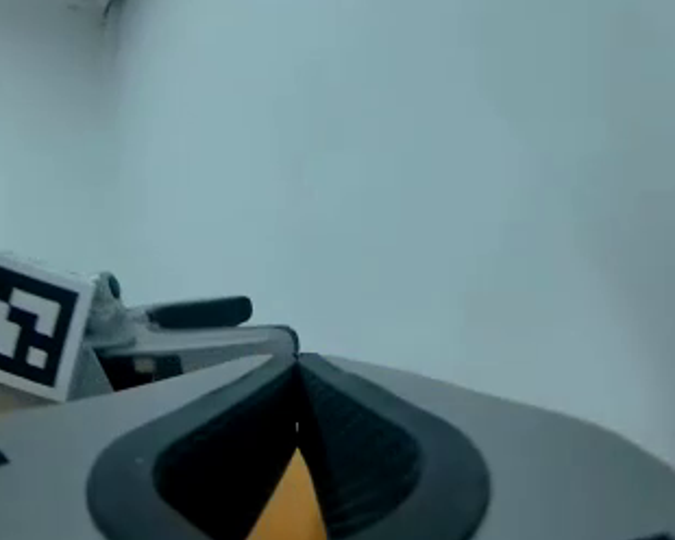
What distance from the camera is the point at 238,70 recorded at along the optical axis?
28.91 inches

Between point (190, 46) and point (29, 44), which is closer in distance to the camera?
point (190, 46)

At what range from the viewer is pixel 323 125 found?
57.9 cm

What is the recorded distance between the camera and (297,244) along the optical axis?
2.209 feet

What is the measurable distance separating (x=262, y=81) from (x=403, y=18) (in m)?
0.390

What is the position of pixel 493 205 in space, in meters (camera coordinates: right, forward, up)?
(0.205, 0.411, 0.077)

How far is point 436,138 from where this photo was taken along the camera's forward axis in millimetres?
443

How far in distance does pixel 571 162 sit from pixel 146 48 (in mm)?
1727

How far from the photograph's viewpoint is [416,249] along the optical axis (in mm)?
498

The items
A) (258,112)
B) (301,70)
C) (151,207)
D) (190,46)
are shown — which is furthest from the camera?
(151,207)

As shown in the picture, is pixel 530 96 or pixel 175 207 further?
pixel 175 207

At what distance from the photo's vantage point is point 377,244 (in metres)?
0.544

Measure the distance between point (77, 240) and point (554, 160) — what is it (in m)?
2.315

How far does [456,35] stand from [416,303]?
1.316ft

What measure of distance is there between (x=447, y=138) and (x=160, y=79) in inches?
49.41

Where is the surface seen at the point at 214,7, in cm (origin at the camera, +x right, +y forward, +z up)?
(-38.3, 77.8, 82.2)

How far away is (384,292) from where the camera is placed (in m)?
0.551

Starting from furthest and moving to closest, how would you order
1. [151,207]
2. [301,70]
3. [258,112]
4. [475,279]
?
[151,207]
[258,112]
[301,70]
[475,279]

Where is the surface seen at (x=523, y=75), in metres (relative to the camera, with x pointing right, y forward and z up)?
(0.245, 0.344, 0.231)

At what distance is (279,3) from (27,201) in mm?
1946

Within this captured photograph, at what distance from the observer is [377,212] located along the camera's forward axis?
0.533 m

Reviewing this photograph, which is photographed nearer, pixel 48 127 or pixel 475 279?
pixel 475 279

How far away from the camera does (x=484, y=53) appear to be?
14.42 inches
